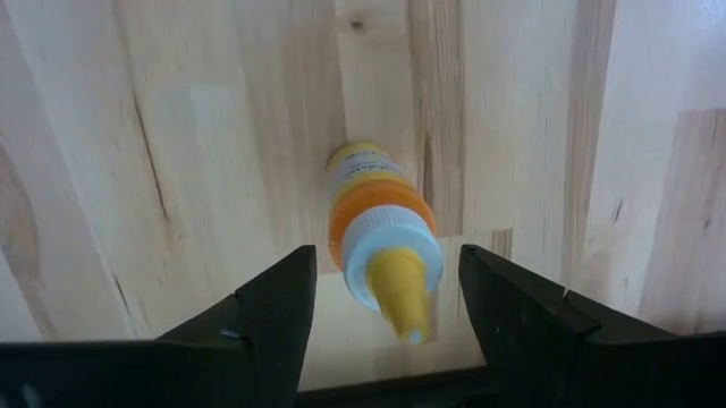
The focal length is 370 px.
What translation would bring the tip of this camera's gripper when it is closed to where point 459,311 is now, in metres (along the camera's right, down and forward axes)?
(0.049, 0.046, 0.114)

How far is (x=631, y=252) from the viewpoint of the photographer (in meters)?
0.22

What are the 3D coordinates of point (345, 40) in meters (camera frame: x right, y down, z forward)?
(-0.007, -0.074, 0.167)

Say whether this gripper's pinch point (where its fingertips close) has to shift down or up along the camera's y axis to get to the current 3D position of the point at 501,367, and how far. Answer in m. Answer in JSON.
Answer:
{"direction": "down", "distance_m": 0.020}

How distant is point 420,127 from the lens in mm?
183

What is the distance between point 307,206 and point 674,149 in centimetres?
20.2

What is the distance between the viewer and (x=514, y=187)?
199 millimetres

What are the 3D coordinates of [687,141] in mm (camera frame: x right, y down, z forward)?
(179, -35, 200)

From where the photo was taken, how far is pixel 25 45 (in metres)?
0.16

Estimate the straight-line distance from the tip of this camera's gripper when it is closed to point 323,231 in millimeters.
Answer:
94

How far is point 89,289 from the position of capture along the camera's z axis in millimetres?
199

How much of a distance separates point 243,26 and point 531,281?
0.15 metres

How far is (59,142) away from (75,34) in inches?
1.97

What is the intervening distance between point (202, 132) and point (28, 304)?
0.462ft

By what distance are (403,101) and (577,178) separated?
4.22 inches

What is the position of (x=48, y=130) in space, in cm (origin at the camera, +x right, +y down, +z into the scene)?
(-14.5, -3.4, 16.9)

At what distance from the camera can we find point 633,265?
8.84 inches

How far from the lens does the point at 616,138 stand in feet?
0.64

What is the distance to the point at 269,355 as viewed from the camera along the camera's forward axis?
6.5 centimetres

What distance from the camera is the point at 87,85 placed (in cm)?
16.4

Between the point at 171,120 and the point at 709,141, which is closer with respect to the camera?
the point at 171,120

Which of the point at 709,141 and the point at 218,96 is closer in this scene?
the point at 218,96

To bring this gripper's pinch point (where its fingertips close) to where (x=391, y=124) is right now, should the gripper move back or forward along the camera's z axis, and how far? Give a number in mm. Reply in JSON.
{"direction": "forward", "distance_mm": 72}

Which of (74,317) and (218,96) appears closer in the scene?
(218,96)

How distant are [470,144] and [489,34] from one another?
0.170 feet
